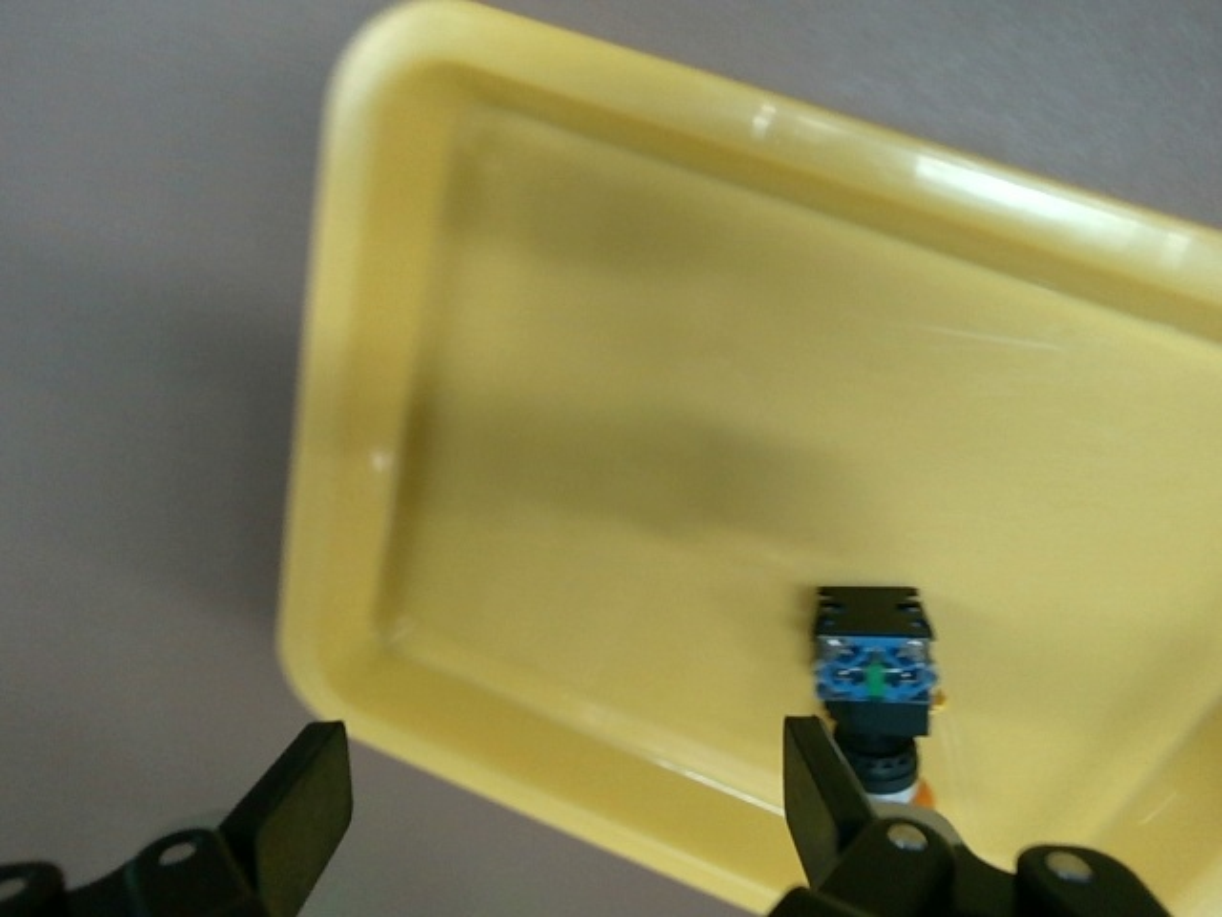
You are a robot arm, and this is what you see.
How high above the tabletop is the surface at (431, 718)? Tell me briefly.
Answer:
The surface at (431, 718) is 1.7 cm above the tabletop.
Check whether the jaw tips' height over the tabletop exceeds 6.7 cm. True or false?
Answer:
True
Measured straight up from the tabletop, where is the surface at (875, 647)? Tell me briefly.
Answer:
Relative to the tabletop, the height of the surface at (875, 647) is 2.7 cm.
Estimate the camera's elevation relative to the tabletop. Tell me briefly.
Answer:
The lens's height over the tabletop is 22.4 cm.
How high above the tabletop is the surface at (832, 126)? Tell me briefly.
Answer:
Relative to the tabletop, the height of the surface at (832, 126) is 2.2 cm.
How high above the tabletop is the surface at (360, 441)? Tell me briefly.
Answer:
Relative to the tabletop, the height of the surface at (360, 441) is 1.8 cm.
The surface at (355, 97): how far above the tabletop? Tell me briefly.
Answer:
Relative to the tabletop, the height of the surface at (355, 97) is 2.7 cm.
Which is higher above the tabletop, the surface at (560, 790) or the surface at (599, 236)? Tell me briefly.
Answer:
The one that's higher is the surface at (560, 790).
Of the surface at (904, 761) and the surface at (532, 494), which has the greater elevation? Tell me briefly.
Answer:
The one that's higher is the surface at (904, 761).
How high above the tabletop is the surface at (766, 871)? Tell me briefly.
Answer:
Relative to the tabletop, the height of the surface at (766, 871) is 2.0 cm.
